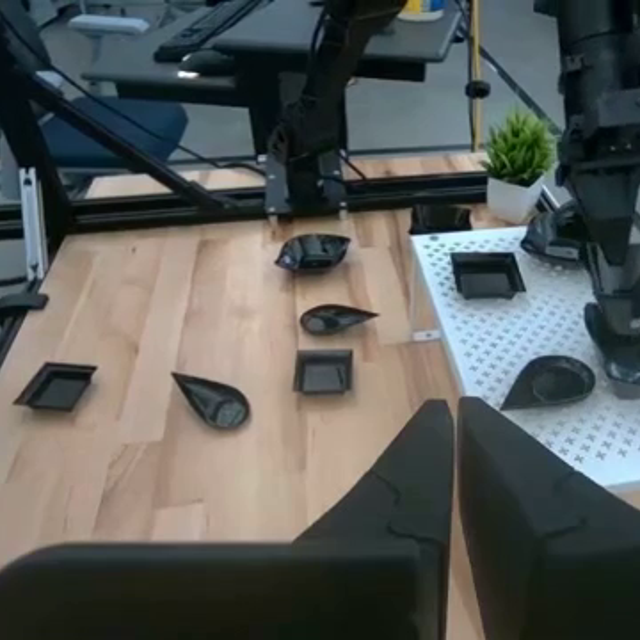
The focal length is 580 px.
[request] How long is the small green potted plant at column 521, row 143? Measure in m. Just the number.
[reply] 0.148
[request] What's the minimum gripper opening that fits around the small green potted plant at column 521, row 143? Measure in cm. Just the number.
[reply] 8.7
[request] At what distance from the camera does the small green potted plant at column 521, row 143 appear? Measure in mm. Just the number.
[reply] 809
